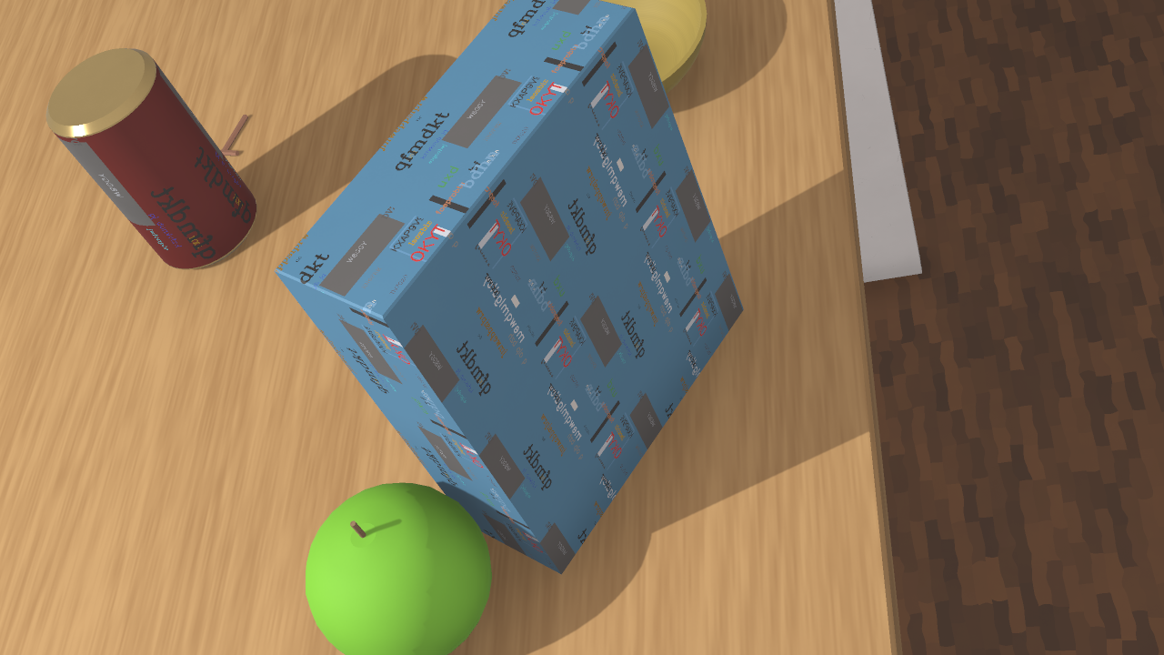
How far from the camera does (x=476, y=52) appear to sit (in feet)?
1.773

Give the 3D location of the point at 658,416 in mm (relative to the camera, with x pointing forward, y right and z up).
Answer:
(641, 36, -41)

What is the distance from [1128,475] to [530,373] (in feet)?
2.923

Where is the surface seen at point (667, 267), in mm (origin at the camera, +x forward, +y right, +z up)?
(606, 38, 26)

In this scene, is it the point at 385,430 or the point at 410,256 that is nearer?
the point at 410,256

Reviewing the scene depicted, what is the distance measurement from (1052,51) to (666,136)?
3.834ft

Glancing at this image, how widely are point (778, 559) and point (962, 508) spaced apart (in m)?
0.758

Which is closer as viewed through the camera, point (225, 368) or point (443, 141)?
point (443, 141)

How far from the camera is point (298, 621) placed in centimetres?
64.7

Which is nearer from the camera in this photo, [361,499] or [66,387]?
[361,499]

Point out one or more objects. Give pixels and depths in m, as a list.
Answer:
- hex key [234,137]: 0.879 m

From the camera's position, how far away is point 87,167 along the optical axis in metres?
0.753

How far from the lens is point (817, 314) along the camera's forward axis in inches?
25.98

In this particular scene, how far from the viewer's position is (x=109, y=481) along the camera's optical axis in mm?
737

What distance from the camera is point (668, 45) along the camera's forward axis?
2.624 ft

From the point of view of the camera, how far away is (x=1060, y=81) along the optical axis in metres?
1.566

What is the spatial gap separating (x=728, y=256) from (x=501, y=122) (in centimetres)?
21.8

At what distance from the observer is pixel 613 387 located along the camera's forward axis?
0.602m
